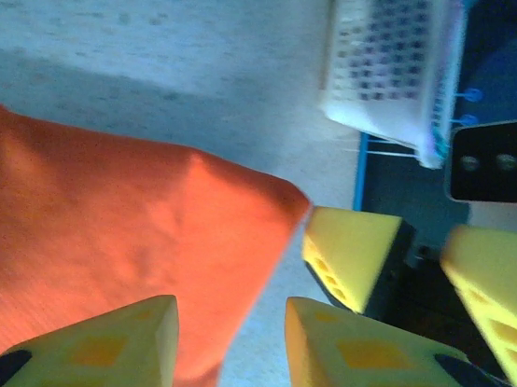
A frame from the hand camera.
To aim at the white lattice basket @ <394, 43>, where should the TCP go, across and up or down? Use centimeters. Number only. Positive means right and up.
14.0, 3.8

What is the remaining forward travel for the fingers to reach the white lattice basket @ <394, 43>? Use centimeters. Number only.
26.8

